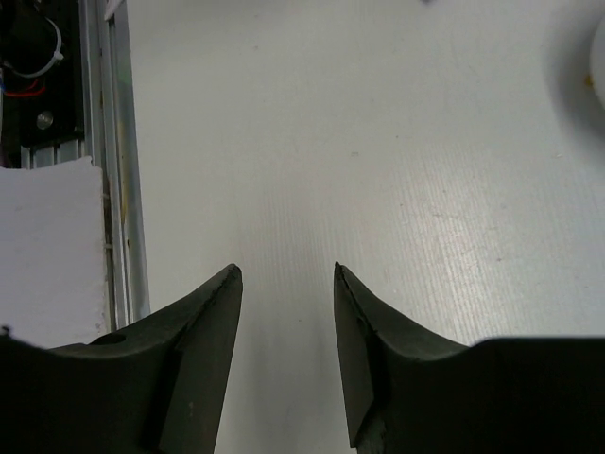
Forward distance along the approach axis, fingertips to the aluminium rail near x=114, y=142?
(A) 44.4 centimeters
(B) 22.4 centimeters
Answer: B
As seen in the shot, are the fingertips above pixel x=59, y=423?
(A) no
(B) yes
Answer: B
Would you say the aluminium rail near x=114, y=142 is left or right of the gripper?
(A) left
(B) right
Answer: A
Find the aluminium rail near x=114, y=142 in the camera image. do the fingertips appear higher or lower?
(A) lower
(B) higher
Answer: A
